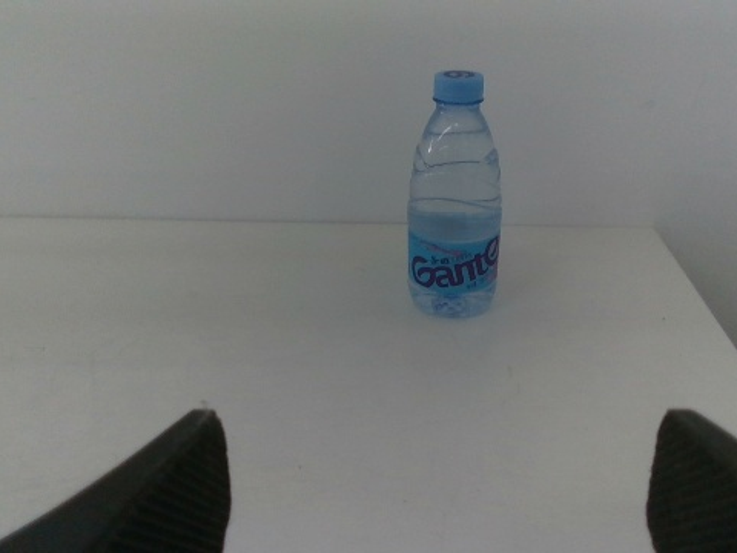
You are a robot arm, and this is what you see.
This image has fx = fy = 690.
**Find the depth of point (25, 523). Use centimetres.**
33.0

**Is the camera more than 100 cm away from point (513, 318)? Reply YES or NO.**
NO

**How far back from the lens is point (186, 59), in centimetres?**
58.7

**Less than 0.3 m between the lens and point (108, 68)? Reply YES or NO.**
NO

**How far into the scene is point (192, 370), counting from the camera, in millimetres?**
438

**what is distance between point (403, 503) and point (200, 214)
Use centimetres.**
39.8

